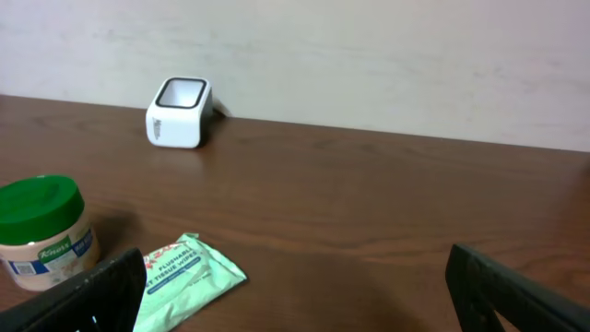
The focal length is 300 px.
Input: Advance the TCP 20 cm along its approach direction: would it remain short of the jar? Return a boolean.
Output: false
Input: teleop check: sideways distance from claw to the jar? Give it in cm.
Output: 19.2 to the left
